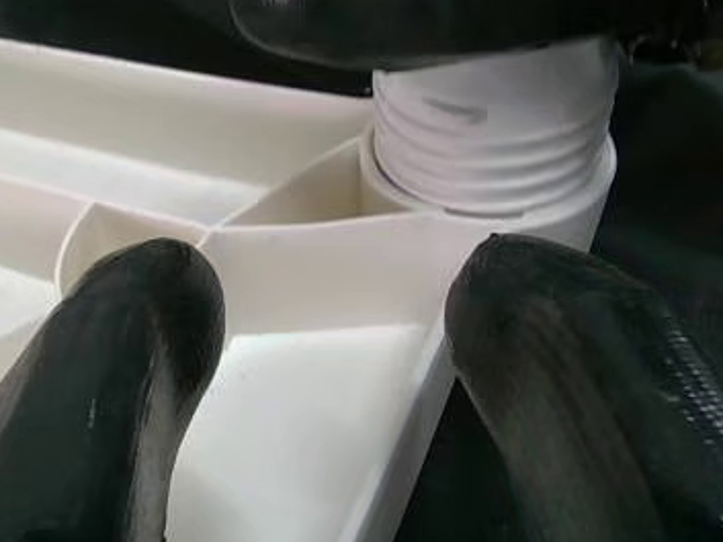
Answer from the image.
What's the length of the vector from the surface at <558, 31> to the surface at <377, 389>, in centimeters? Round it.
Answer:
It's about 8cm.
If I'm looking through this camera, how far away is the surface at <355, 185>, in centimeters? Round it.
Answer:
About 20cm.
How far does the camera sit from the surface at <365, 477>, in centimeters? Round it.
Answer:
It's roughly 16cm from the lens.
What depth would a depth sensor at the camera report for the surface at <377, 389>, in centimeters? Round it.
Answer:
Close to 17cm.
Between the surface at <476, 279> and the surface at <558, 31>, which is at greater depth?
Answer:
Looks like the surface at <558, 31>.
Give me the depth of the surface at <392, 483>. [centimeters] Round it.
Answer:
16cm from the camera.
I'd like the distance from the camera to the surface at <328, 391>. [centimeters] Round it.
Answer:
That's 17cm.
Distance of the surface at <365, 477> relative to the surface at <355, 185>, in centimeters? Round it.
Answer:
About 7cm apart.
